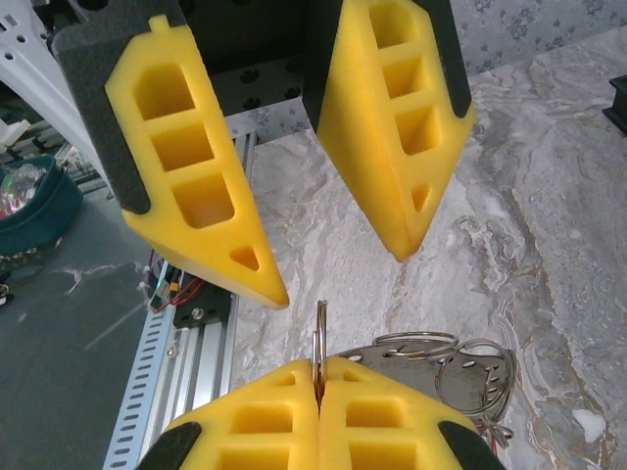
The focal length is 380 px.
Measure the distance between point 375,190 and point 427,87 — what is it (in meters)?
0.028

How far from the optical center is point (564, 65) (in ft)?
1.835

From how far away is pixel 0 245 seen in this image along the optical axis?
65.5 cm

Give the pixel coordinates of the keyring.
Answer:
[320,328]

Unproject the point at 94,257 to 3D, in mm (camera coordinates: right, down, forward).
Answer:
(-358, 35, 617)

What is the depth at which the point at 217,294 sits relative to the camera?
463 millimetres

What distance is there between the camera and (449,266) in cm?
39.4

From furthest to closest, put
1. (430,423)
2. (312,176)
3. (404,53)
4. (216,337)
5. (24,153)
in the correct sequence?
(24,153)
(312,176)
(216,337)
(404,53)
(430,423)

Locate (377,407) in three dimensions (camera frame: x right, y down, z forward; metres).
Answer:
(0.012, 0.033, 0.072)

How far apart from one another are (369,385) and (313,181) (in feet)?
1.640

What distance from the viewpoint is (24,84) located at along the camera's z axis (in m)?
0.331

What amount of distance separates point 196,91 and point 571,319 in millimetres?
356

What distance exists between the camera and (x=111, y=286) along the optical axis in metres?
0.554

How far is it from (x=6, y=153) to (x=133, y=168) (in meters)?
1.369

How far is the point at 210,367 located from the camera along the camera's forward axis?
40.5 cm

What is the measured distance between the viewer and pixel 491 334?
33.4 cm

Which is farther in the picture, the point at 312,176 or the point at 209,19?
the point at 312,176

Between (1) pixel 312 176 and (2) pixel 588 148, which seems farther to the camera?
(1) pixel 312 176
